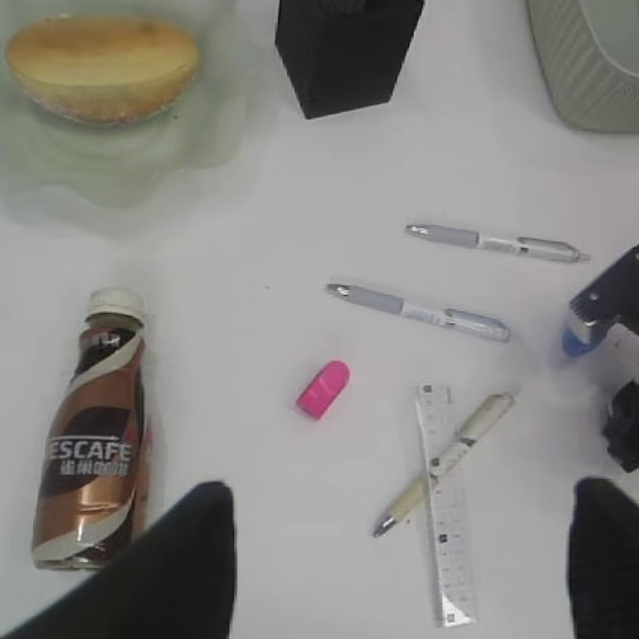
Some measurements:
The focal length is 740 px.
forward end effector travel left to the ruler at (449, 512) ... 31.9 cm.
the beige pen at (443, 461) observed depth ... 50.1 cm.
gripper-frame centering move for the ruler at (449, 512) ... 3.5 cm to the right, 21.5 cm down.
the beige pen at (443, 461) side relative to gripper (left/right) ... Right.
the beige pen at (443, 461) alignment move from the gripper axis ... 3.1 cm to the right, 18.6 cm down.
